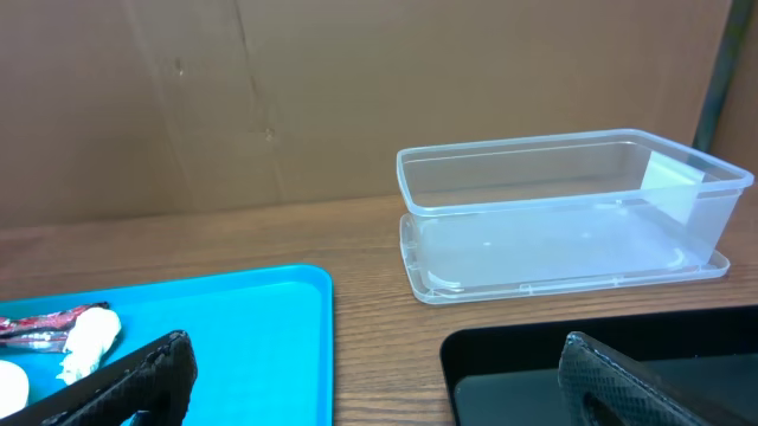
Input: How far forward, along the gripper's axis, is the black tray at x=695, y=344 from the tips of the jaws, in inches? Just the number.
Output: 6.2
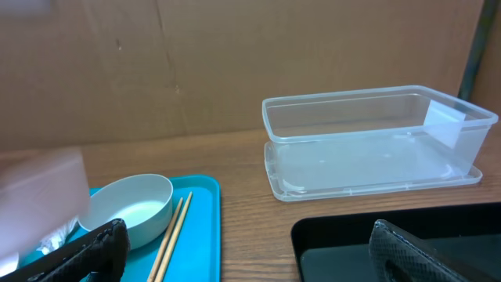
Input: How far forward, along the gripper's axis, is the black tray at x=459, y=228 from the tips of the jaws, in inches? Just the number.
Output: 6.1
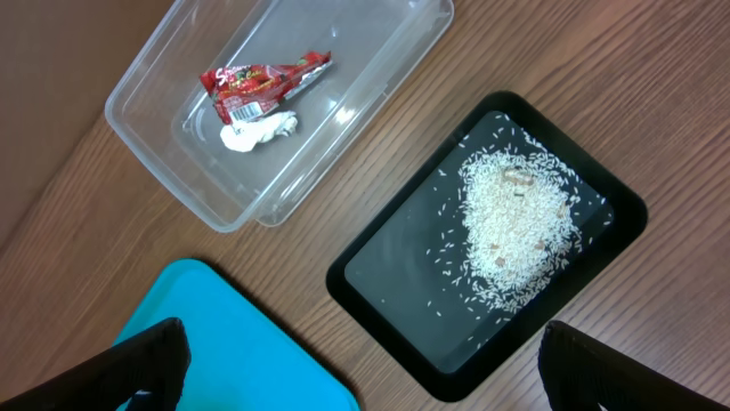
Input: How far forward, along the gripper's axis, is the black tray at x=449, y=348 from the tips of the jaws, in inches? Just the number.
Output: 9.1
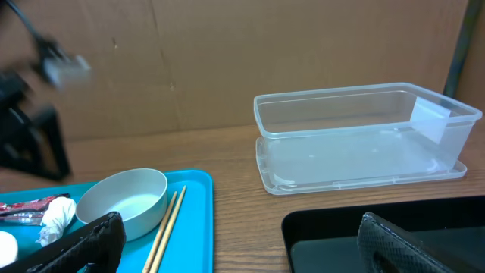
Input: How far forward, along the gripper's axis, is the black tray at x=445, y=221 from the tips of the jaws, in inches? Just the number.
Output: 6.2
